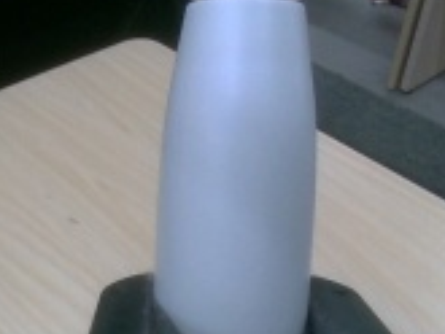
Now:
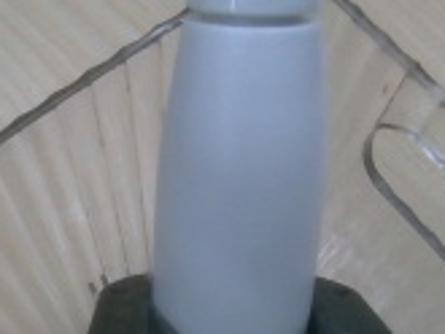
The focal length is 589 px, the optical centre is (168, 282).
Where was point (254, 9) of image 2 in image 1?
moved
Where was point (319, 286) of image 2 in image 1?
on the gripper
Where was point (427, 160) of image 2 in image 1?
out of view
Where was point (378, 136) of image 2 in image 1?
out of view
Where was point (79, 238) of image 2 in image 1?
out of view
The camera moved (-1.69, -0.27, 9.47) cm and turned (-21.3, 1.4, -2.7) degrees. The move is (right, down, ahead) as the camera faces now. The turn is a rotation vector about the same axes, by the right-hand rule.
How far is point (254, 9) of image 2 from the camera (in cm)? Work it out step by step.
In image 1: it moved, so can't triangulate
Estimated depth ~ 7.5 cm
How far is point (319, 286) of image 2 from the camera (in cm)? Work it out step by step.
In image 1: it moves with the camera, so can't triangulate
Estimated depth ~ 10.0 cm
